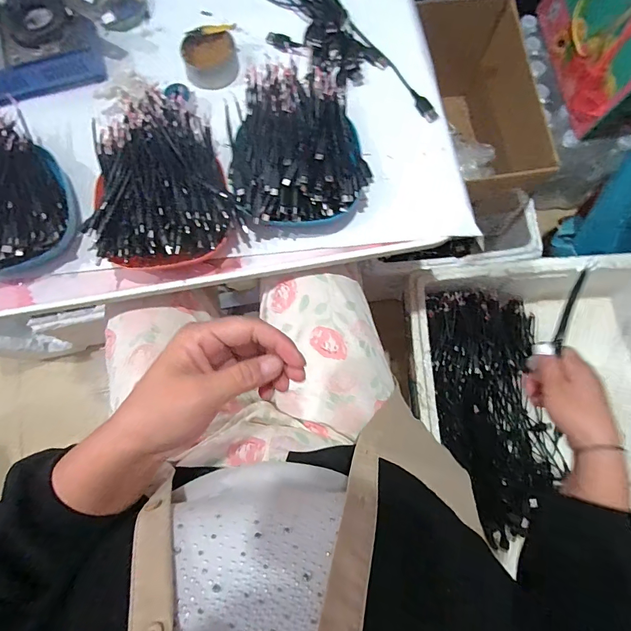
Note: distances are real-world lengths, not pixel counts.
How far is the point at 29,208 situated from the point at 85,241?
56mm

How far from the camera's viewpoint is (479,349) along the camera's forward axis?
66.2 cm

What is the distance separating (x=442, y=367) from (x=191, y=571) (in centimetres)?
53.0

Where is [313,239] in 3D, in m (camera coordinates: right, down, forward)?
(-0.003, -0.084, 0.430)

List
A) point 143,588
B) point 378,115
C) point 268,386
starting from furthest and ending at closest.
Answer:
1. point 378,115
2. point 268,386
3. point 143,588

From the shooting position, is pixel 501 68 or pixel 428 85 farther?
pixel 501 68

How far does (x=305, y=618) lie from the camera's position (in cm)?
20.8

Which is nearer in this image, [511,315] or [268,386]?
[268,386]

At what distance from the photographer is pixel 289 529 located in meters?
0.255

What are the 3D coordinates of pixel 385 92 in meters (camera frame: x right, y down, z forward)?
(0.085, -0.269, 0.468)

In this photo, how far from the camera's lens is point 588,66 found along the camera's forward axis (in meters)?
0.715

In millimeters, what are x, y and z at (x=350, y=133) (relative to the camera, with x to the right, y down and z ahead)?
(38, -194, 415)

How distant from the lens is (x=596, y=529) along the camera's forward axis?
1.128 feet

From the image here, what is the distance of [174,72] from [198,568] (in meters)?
0.508

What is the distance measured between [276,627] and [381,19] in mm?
610

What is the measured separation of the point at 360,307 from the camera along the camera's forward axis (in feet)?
1.536

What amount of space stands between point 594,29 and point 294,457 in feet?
2.922

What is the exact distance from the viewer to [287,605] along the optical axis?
213 millimetres

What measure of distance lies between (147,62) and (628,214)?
765 mm

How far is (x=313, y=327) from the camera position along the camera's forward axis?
445mm

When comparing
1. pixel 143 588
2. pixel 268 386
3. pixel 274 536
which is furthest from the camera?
pixel 268 386

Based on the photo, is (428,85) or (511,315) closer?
(428,85)

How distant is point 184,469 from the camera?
418 mm
